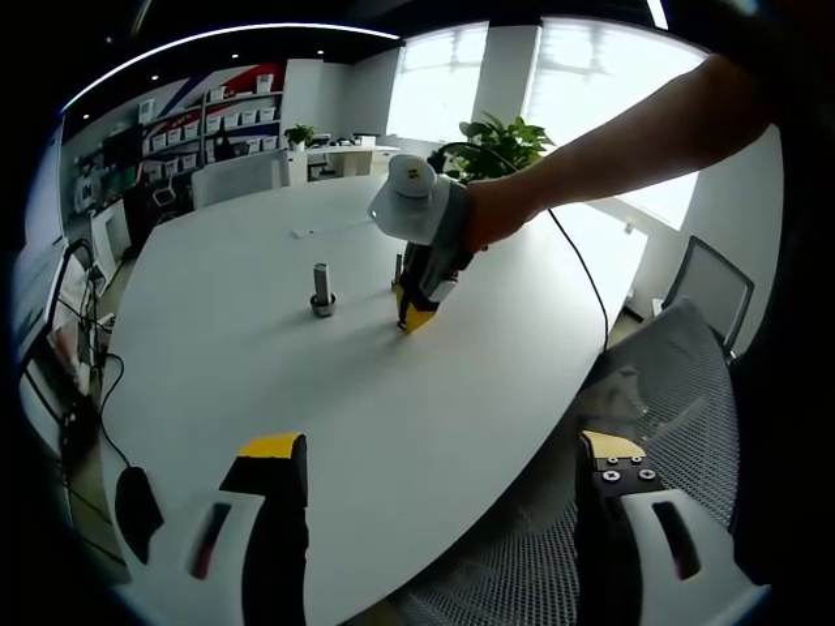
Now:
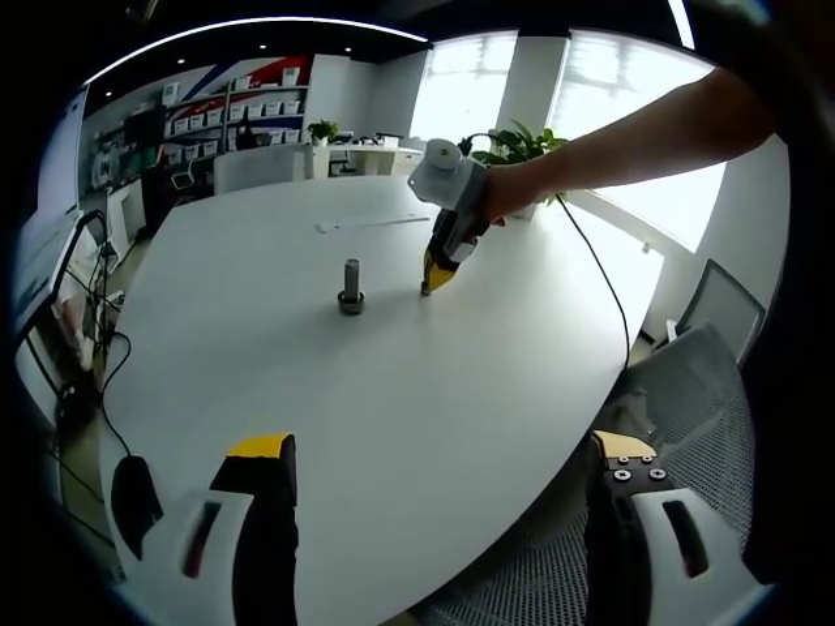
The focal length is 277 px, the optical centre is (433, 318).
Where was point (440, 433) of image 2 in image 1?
[412, 427]
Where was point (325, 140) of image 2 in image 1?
[302, 144]
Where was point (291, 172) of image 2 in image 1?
[270, 180]
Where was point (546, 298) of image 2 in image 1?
[520, 286]
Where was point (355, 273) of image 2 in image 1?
[323, 276]
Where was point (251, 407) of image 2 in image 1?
[236, 413]
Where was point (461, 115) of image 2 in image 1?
[437, 109]
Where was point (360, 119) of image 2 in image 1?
[336, 120]
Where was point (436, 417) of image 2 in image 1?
[408, 412]
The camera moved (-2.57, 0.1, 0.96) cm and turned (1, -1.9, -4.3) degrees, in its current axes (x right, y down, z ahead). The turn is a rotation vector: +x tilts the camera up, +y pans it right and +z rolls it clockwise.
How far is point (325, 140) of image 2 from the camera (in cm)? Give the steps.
In image 1: (302, 144)
Lens distortion: too large to triangulate
Estimated depth ≈ 267.3 cm
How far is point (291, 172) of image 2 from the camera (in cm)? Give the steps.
In image 1: (270, 180)
Lens distortion: too large to triangulate
Estimated depth ≈ 91.2 cm
